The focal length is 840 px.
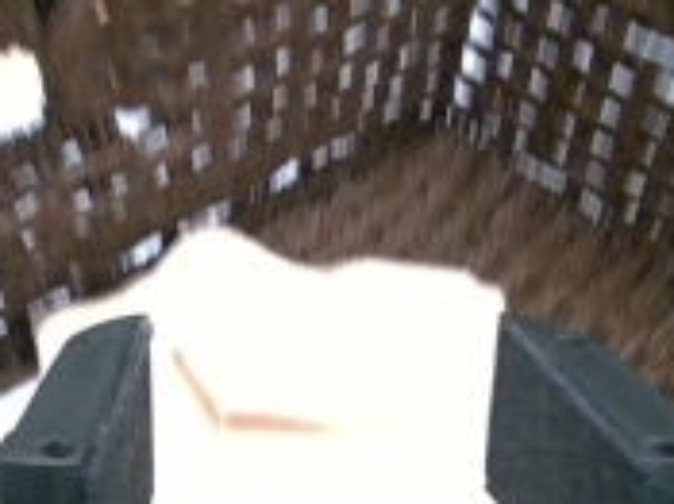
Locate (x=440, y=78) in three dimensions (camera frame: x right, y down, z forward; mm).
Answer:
(33, -57, 292)

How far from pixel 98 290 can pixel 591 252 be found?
0.15 m

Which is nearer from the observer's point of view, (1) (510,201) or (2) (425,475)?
(2) (425,475)

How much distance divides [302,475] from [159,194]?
0.09m

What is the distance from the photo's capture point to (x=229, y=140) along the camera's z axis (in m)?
0.23

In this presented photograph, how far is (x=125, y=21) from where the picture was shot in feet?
0.62

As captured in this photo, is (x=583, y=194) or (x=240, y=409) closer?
(x=240, y=409)

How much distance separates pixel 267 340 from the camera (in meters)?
0.21

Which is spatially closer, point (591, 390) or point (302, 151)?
point (591, 390)

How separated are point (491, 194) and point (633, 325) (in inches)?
2.44

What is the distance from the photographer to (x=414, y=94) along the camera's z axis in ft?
0.94

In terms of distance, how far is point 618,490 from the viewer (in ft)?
0.26

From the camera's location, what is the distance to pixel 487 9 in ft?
0.91

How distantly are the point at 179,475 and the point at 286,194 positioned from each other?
0.11m

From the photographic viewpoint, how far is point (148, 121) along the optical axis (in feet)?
0.68

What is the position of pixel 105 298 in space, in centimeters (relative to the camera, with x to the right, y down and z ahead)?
(-6.3, 1.3, 22.2)

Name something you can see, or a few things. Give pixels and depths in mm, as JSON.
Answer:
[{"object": "crumpled beige cloth", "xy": [325, 452], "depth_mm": 187}]

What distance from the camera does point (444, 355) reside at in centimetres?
21.2
